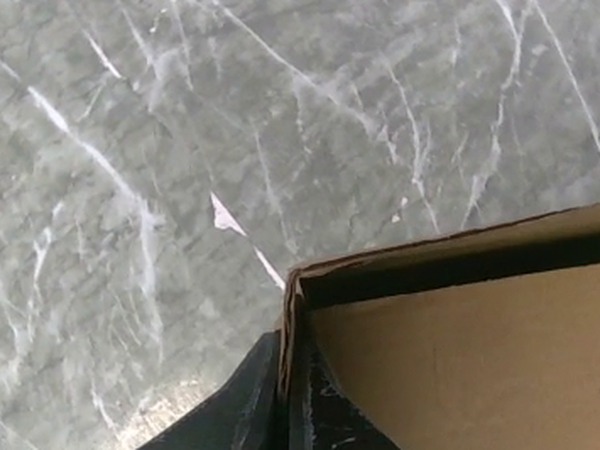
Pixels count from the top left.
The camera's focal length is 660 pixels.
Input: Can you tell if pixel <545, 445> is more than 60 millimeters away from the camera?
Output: Yes.
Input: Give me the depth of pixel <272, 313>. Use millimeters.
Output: Around 337 millimeters.
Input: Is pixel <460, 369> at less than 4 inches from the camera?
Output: No.
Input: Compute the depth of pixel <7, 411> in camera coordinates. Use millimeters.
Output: Around 321 millimeters.
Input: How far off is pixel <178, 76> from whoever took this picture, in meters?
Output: Around 0.366 meters.
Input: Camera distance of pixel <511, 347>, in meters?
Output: Around 0.149 meters.
